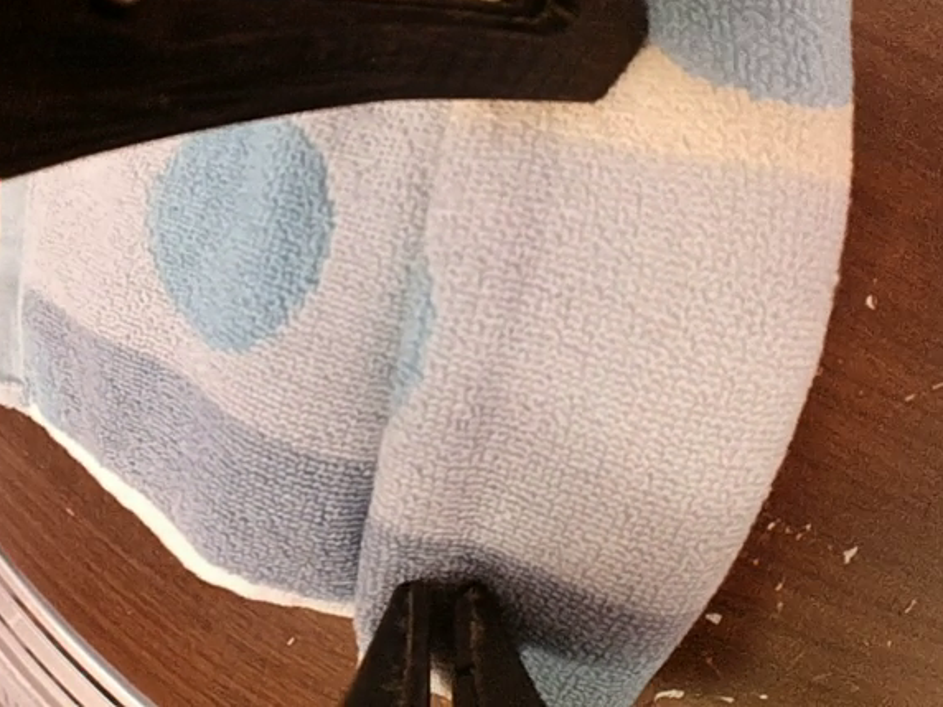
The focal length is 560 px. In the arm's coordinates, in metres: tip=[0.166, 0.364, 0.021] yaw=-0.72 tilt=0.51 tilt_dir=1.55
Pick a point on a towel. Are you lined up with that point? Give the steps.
Towel: at (366, 348)
Spot straight below the gripper: (441, 607)
Gap right in the image: about -0.008 m
Gap up in the image: about 0.049 m
Image right, in the arm's axes = (cos(yaw), sin(yaw)) = (cos(-0.72), sin(-0.72)) = (0.752, -0.659)
Image up, in the arm's axes = (-sin(yaw), cos(yaw)) = (0.659, 0.752)
Move = gap right * image right + gap up * image up = -0.008 * (0.752, -0.659) + 0.049 * (0.659, 0.752) = (0.026, 0.042) m
New position = tip + move = (0.166, 0.364) + (0.026, 0.042) = (0.192, 0.406) m
Distance to move = sqrt(0.026^2 + 0.042^2) = 0.049 m
Lined up (within 0.02 m)? 0.049 >= 0.02, so no
